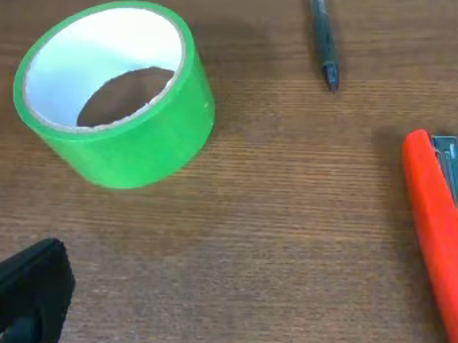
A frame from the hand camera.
To fix the centring error on the green tape roll, should the camera be rotated left or right?
(A) left
(B) right
-> A
If someone accidentally deleted half the image and the green tape roll vanished, which half went, right or left?
(A) right
(B) left
-> B
